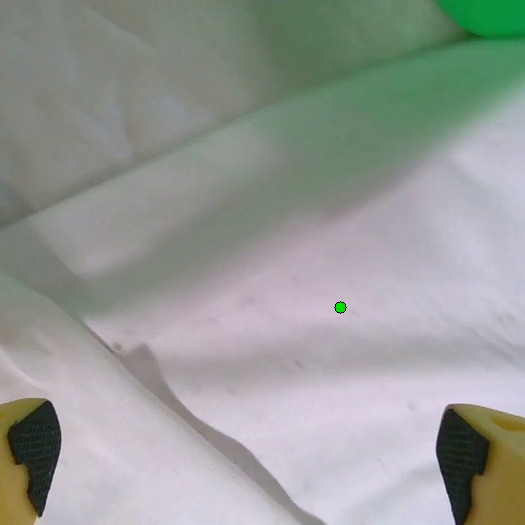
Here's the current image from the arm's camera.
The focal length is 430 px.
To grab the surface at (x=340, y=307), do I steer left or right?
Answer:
right
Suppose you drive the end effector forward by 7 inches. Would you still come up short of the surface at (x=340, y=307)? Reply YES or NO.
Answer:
NO
